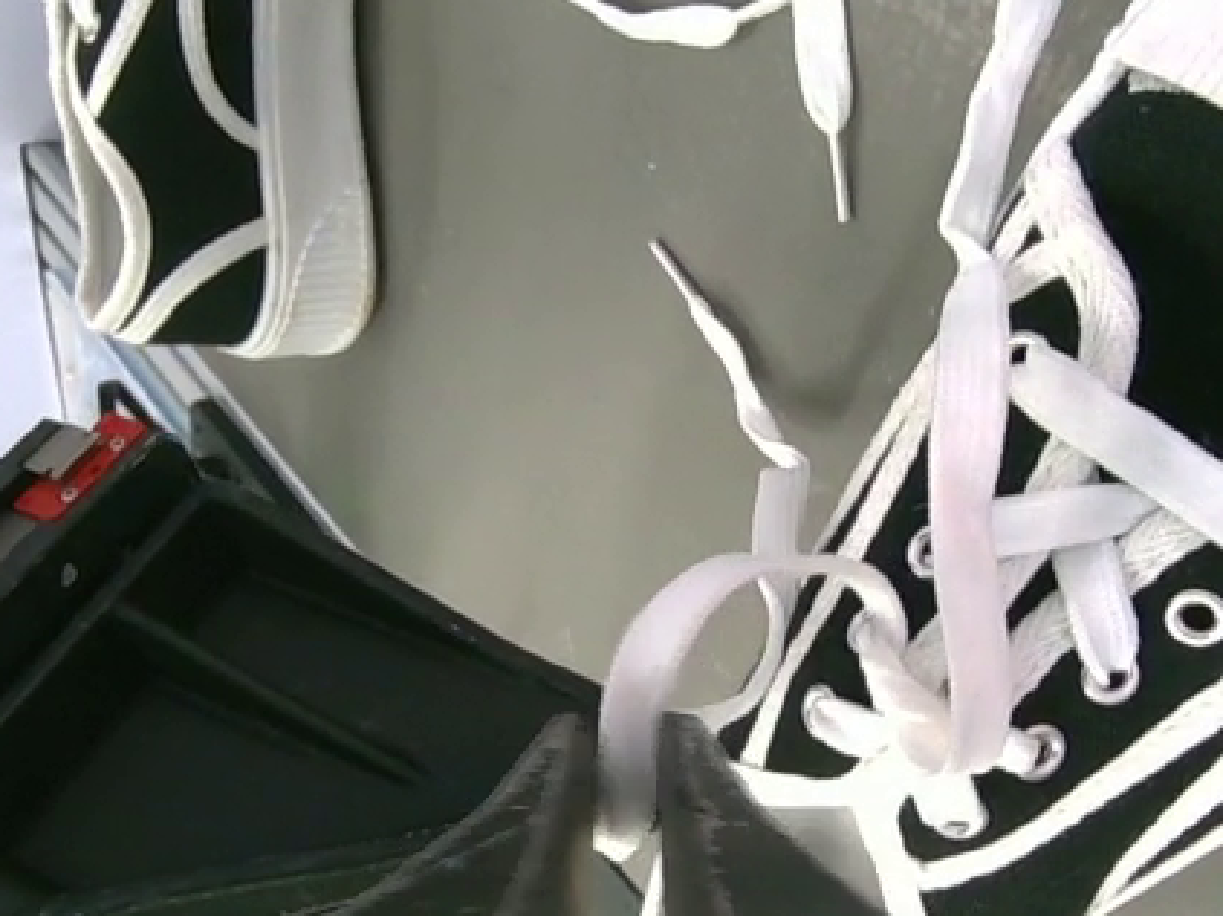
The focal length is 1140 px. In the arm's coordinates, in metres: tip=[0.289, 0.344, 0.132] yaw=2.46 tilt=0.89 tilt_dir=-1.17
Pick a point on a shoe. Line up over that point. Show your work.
Shoe: at (1212, 498)
Going straight down, the gripper lands at: (627, 735)
Offset right in the picture ~ 0.043 m
Offset up in the picture ~ 0.030 m
Picture right, in the arm's axes = (cos(yaw), sin(yaw)) = (cos(2.46), sin(2.46)) = (-0.777, 0.630)
Picture up, in the arm's axes = (-sin(yaw), cos(yaw)) = (-0.630, -0.777)
Move = offset right * picture right + offset up * picture up = 0.043 * (-0.777, 0.630) + 0.030 * (-0.630, -0.777) = (-0.052, 0.004) m
New position = tip + move = (0.289, 0.344) + (-0.052, 0.004) = (0.237, 0.348) m
Distance to move = sqrt((-0.052)**2 + 0.004**2) = 0.052 m
Lined up before moving (within 0.02 m)? 0.052 >= 0.02, so no
